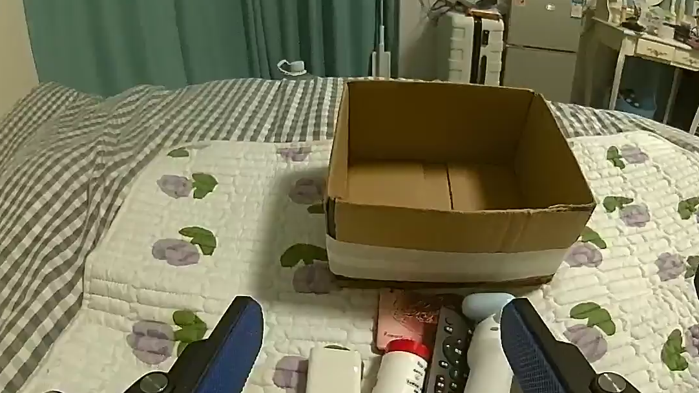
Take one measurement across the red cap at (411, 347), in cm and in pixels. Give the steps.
Physical size ≈ 3.2 cm
Edges: (388, 343), (430, 352)
Apparent size = √((430 − 388)² + (352 − 343)²) = 43 px
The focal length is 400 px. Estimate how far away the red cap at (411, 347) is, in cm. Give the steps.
Depth = focal length × physical size ÷ apparent size = 400 × 3.2 ÷ 43 = 29.8 cm
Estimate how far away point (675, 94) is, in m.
2.000
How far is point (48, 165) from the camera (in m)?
0.356
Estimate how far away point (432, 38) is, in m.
2.152
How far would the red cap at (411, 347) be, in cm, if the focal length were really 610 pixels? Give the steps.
Depth = focal length × physical size ÷ apparent size = 610 × 3.2 ÷ 43 = 45.4 cm
